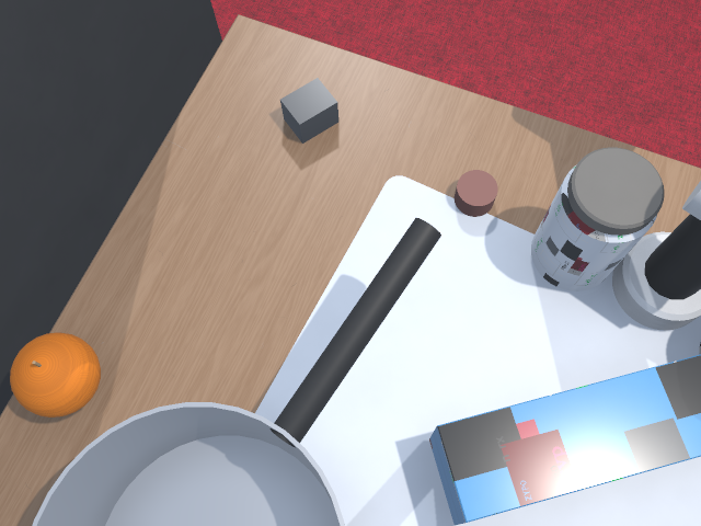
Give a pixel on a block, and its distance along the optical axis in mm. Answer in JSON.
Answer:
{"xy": [310, 110], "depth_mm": 646}

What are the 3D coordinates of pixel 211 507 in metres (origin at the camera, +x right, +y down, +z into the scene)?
(-0.107, 0.189, 0.549)

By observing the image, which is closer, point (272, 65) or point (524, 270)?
point (524, 270)

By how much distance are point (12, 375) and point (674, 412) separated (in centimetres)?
48.8

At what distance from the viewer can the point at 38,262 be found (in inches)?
24.66

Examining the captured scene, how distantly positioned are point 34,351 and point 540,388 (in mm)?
399

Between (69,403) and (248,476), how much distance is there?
14.7cm

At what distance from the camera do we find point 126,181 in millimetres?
719

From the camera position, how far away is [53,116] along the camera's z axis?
57.2 cm

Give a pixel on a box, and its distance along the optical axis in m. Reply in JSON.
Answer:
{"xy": [588, 436], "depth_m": 0.495}

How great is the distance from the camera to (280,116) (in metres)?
0.683

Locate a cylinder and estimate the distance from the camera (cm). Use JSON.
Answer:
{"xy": [475, 193], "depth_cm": 62.4}

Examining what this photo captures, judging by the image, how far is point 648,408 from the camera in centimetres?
50.1

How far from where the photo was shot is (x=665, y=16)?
1851 millimetres

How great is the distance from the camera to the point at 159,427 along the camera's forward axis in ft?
1.642

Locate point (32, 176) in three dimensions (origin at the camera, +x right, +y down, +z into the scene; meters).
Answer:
(-0.257, -0.069, 0.575)

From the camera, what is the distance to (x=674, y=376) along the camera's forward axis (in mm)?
509

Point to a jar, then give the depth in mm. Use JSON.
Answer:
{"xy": [597, 218], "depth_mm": 494}

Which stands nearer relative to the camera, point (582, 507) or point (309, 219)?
point (582, 507)

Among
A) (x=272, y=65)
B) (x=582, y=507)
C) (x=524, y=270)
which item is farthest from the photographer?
(x=272, y=65)

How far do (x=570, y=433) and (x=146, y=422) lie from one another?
0.957 feet
